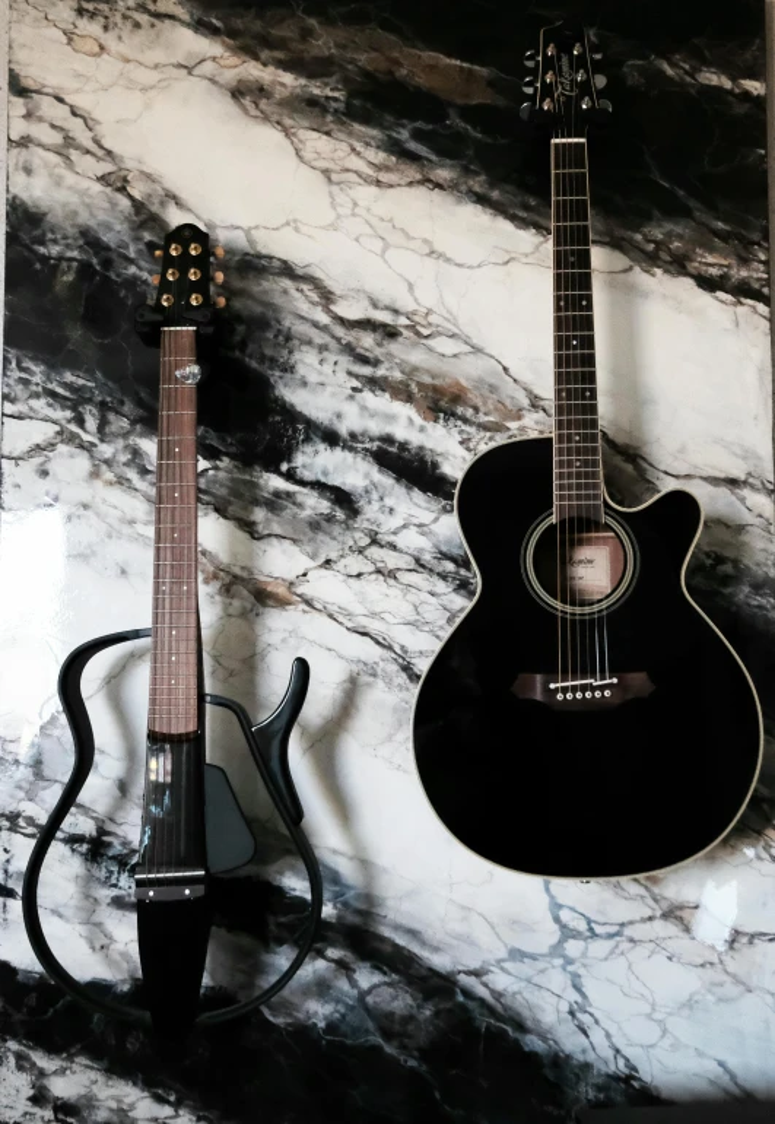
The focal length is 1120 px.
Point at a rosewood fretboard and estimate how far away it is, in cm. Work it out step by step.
Location: (174, 548)
Endpoints: (174, 734), (177, 329)
Size in the image = √((177 - 174)² + (734 - 329)²) = 405 px
Real size ≈ 48.0 cm
Depth = focal length × real size / size in the image = 1120 × 48.0 / 405 = 132.7 cm
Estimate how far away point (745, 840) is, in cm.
143.5
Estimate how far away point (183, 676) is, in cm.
130.3
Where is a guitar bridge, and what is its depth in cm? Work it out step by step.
Location: (583, 689)
Endpoints: (513, 691), (653, 689)
Size in the image = √((653 - 513)² + (691 - 689)²) = 140 px
Real size ≈ 16.5 cm
Depth = focal length × real size / size in the image = 1120 × 16.5 / 140 = 132.0 cm
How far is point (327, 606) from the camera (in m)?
1.455
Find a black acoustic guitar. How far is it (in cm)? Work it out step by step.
Location: (578, 613)
Endpoints: (549, 29), (596, 876)
Size in the image = √((596 - 549)² + (876 - 29)²) = 848 px
Real size ≈ 100.2 cm
Depth = focal length × real size / size in the image = 1120 × 100.2 / 848 = 132.3 cm
